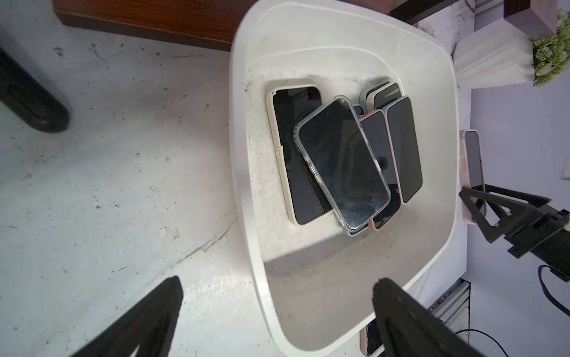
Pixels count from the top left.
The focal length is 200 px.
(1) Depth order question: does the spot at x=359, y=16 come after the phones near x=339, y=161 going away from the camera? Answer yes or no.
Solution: no
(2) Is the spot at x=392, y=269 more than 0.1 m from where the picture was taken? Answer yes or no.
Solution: yes
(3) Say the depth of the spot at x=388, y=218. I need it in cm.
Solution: Looks like 30.6 cm.
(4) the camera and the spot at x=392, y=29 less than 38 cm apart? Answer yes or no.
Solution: yes
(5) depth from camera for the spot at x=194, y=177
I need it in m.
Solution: The spot at x=194, y=177 sits about 0.186 m away.
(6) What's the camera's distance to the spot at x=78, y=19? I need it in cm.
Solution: The depth is 13.4 cm.
